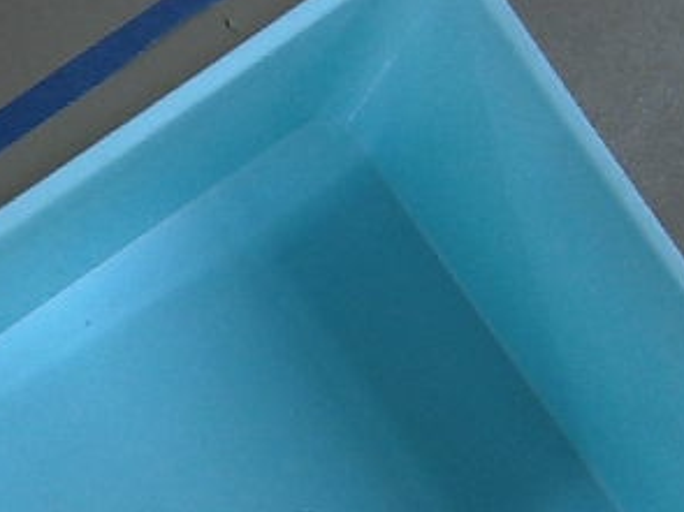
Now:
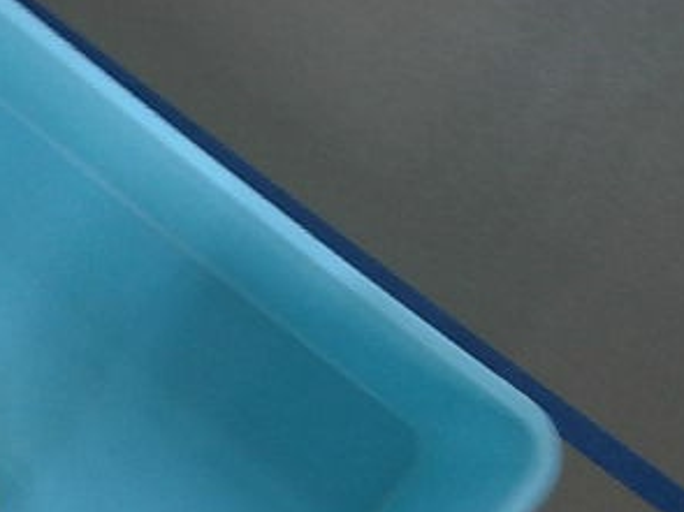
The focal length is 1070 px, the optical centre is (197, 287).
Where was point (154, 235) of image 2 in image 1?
[553, 432]
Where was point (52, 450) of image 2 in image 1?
out of view
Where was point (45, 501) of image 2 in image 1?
out of view
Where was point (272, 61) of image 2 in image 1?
out of view
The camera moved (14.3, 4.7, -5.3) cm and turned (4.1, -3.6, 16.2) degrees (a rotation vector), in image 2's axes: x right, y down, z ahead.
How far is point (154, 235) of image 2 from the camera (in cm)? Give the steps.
Match in image 1: (553, 432)
Lens distortion: small
Corrected for the turn = (553, 432) rotated by (-4.1, 3.6, -16.2) degrees = (671, 395)
Disparity in x = 671 - 154 = 517 px
Pixels from centre = 671 - 197 = 474 px
Depth = (focal length * move right - pixels from centre * move ahead) / disparity = (1070 * 14.3 - 474 * (-5.3)) / 517 = (15301 - (-2512.2)) / 517 = 17813.2 / 517 = 34.5 cm
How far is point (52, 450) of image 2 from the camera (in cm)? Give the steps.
Match in image 1: out of view, so can't triangulate
Estimated depth ~ 33.8 cm
